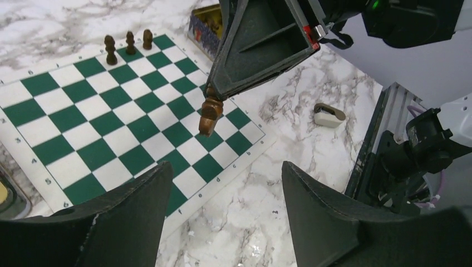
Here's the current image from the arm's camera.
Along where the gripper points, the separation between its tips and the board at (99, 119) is 17.1 centimetres.
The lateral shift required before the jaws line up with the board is 19.9 centimetres left.
